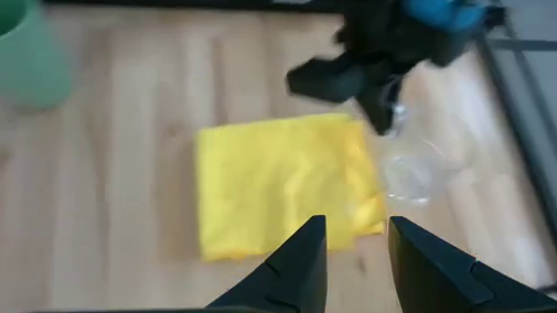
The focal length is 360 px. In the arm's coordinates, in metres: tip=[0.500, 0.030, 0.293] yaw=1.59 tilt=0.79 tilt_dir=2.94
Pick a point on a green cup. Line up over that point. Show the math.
Green cup: pixel (27, 69)
Where the gripper would land: (282, 297)
Error right in the image ≈ -0.255 m
Error up in the image ≈ 0.190 m
Image right, in the arm's axes = (cos(yaw), sin(yaw)) = (cos(1.59), sin(1.59)) = (-0.019, 1.000)
Image up, in the arm's axes = (-sin(yaw), cos(yaw)) = (-1.000, -0.019)
Move = error right · image right + error up · image up = -0.255 · (-0.019, 1.000) + 0.190 · (-1.000, -0.019) = (-0.185, -0.259) m
New position = tip + move = (0.500, 0.030) + (-0.185, -0.259) = (0.315, -0.229) m
Length of the move = √((-0.185)² + (-0.259)²) = 0.318 m
Lined up before the move (within 0.02 m)? 0.318 ≥ 0.02, so no
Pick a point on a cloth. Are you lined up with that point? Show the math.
Cloth: pixel (286, 170)
Where the gripper would land: (282, 297)
Error right in the image ≈ -0.004 m
Error up in the image ≈ 0.139 m
Image right, in the arm's axes = (cos(yaw), sin(yaw)) = (cos(1.59), sin(1.59)) = (-0.019, 1.000)
Image up, in the arm's axes = (-sin(yaw), cos(yaw)) = (-1.000, -0.019)
Move = error right · image right + error up · image up = -0.004 · (-0.019, 1.000) + 0.139 · (-1.000, -0.019) = (-0.139, -0.007) m
New position = tip + move = (0.500, 0.030) + (-0.139, -0.007) = (0.361, 0.023) m
Length of the move = √((-0.139)² + (-0.007)²) = 0.139 m
Lined up (within 0.02 m)? 0.139 ≥ 0.02, so no
